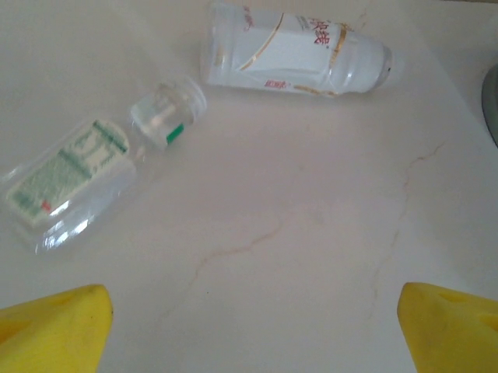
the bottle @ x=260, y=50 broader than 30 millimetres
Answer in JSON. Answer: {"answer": true}
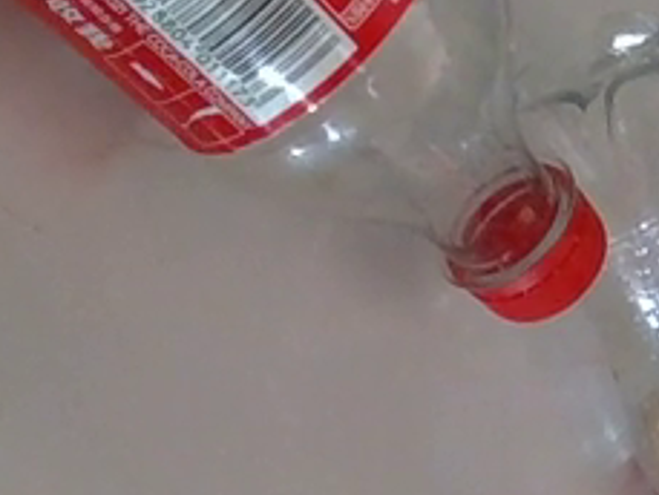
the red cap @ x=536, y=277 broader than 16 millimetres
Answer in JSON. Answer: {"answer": true}
